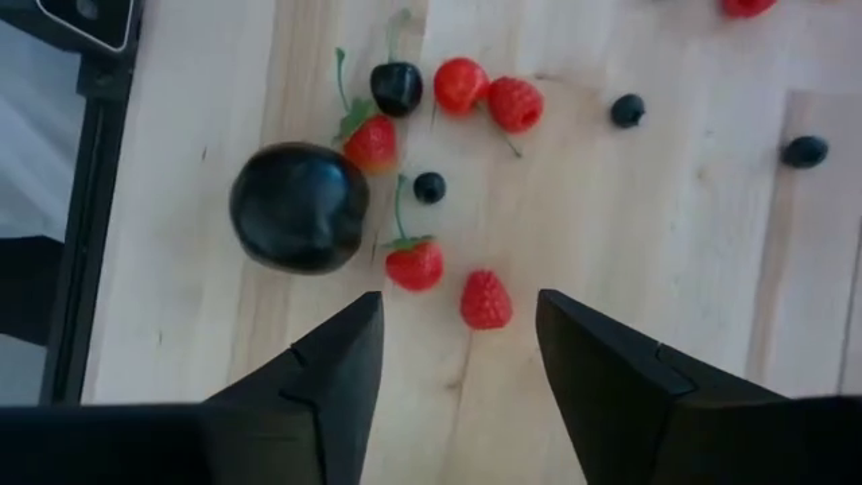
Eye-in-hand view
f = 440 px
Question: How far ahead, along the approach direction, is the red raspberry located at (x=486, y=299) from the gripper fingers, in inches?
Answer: 3.2 inches.

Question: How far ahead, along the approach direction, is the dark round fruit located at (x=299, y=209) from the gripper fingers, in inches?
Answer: 2.6 inches.

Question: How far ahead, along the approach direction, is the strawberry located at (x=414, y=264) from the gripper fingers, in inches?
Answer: 3.4 inches.

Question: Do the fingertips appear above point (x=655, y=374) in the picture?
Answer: Yes.

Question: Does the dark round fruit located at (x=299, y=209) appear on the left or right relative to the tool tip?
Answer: Left.

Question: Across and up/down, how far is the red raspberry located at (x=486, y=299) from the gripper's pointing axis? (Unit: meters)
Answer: 0.015 meters right, 0.038 meters down.

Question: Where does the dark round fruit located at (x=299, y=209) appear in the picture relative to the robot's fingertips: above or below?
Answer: Above.

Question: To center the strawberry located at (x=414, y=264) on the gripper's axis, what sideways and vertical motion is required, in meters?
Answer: 0.017 meters left, 0.024 meters down.

